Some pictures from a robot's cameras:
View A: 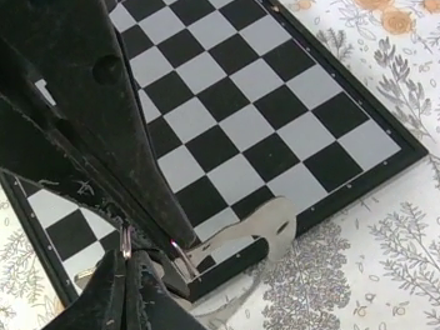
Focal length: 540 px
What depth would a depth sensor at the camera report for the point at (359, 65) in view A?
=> 53.3cm
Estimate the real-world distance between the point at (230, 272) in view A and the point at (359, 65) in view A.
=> 23.7cm
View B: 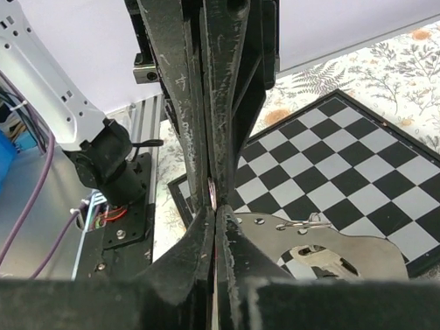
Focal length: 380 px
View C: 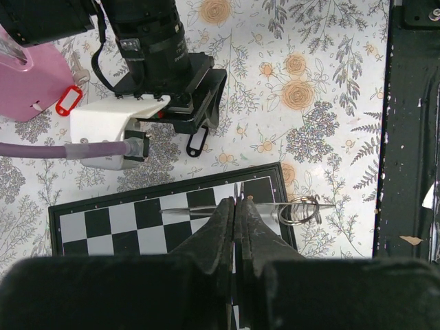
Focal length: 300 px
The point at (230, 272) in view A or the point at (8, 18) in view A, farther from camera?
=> the point at (230, 272) in view A
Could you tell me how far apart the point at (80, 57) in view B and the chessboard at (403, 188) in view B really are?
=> 66.4cm
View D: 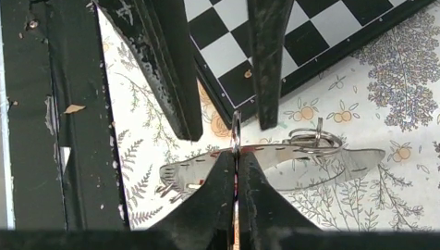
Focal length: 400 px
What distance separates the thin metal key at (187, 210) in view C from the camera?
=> 37.3cm
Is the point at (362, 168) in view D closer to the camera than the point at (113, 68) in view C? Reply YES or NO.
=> YES
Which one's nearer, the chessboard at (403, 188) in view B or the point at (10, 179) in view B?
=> the chessboard at (403, 188) in view B
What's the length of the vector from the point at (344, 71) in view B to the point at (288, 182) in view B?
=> 28.5cm
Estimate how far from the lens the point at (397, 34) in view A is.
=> 54.7cm
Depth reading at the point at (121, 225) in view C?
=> 39.0cm
